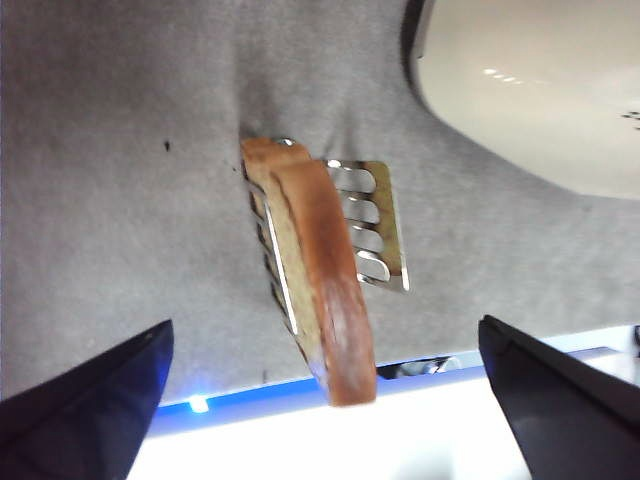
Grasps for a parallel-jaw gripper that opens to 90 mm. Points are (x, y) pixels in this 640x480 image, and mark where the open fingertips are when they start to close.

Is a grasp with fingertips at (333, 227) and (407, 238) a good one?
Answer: Yes

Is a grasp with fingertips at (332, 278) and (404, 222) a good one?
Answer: Yes

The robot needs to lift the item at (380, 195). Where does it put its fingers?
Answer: [[328, 253], [403, 217]]

